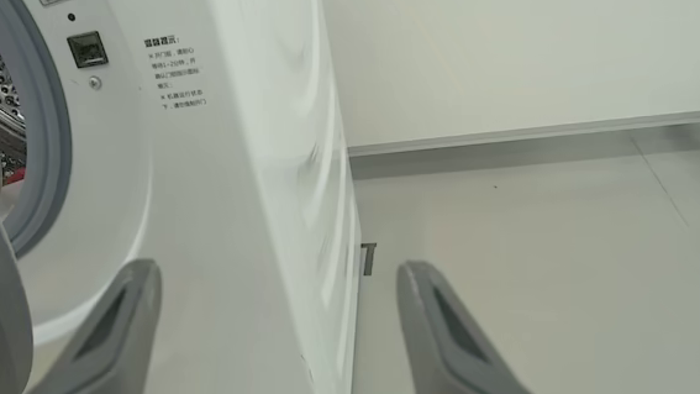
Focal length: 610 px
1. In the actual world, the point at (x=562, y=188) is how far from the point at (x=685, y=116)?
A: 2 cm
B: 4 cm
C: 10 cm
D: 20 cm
D
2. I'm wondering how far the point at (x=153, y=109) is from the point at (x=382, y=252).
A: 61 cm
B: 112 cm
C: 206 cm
A
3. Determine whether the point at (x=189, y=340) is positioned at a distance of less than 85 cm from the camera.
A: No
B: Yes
B
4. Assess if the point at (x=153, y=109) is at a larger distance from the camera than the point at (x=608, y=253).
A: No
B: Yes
A
